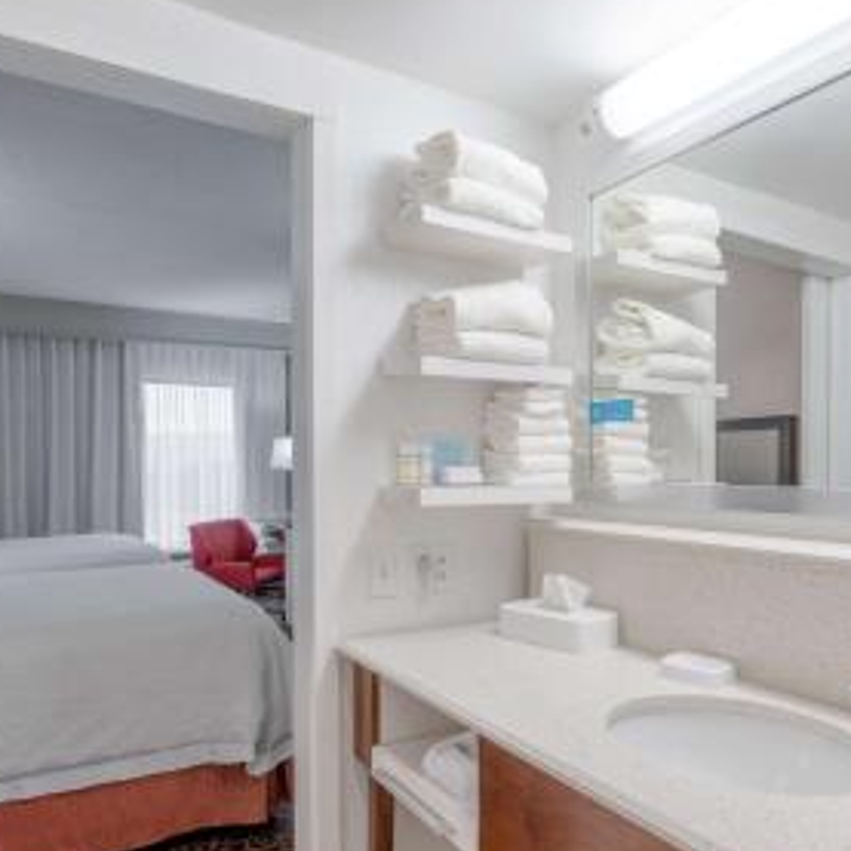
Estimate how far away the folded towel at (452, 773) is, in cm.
120.6
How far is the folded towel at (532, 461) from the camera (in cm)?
160.9
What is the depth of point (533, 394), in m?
1.622
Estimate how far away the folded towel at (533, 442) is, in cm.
161.2
